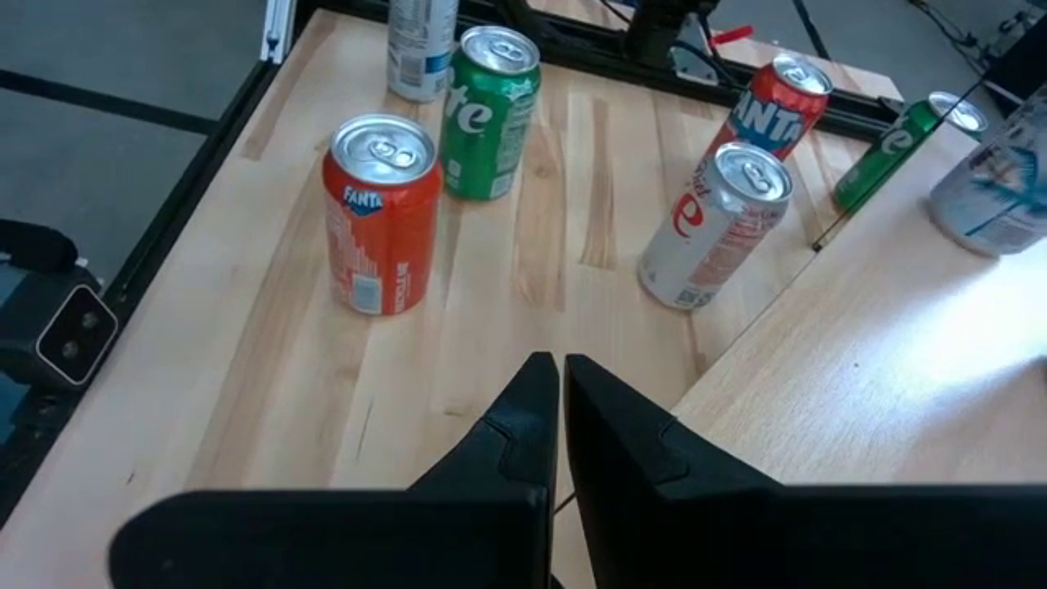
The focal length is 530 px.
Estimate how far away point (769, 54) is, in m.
0.730
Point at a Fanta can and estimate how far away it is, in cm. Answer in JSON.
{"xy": [383, 180], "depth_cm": 26.8}
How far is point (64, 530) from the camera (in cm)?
25.4
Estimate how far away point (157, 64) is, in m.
1.673
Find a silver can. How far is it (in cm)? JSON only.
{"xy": [732, 205], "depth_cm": 33.3}
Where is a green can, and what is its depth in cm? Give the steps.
Position in the image: (493, 76)
Opposite edges: (446, 108), (528, 118)
Apparent span = √((528 - 446)² + (118 - 108)²) = 83 px
Actual span ≈ 5.9 cm
Distance from the camera = focal length · actual span / apparent span = 530 · 5.9 / 83 = 37.7 cm
